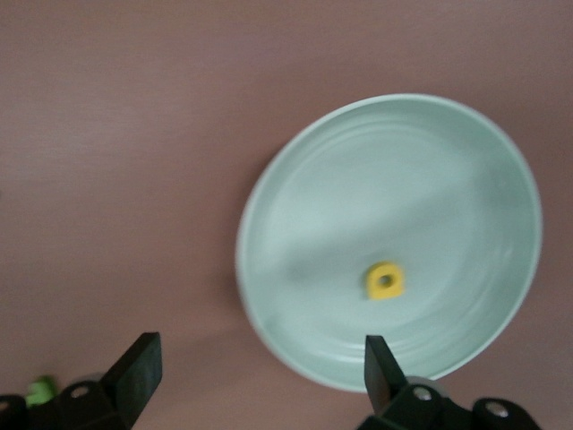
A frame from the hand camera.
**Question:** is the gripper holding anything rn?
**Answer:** No, the jaws are open with nothing between them.

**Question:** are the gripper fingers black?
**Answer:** Yes, they're black.

**Question:** What is the distance between the camera and the green plate @ (404,178)? (in meters) Format: JSON
**Answer:** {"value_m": 0.232}

**Question:** Distance, point (413,305) to the green plate @ (404,178)? (in meters) Format: JSON
**Answer:** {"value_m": 0.095}

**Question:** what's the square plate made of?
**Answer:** The plate is round, not square, and its material isn't clear from the photo.

